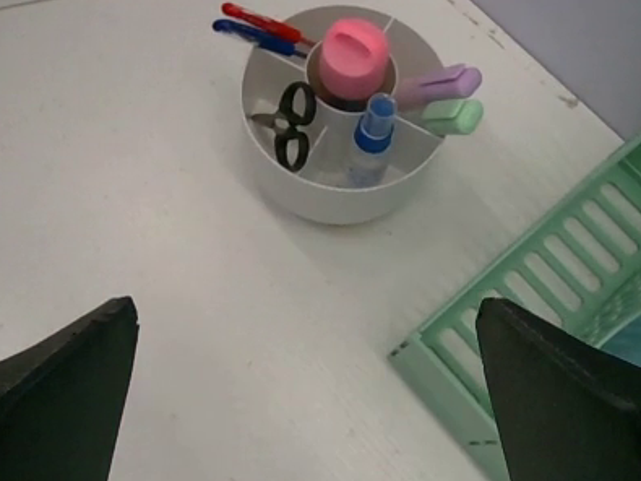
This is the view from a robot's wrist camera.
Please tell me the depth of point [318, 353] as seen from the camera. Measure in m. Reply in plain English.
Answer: That's 0.476 m.
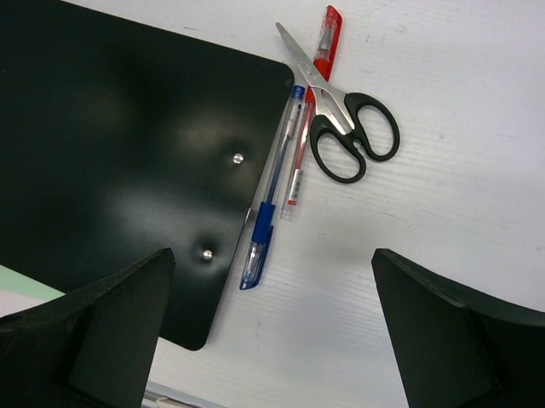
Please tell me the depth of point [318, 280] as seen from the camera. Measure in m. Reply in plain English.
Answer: That's 0.238 m.
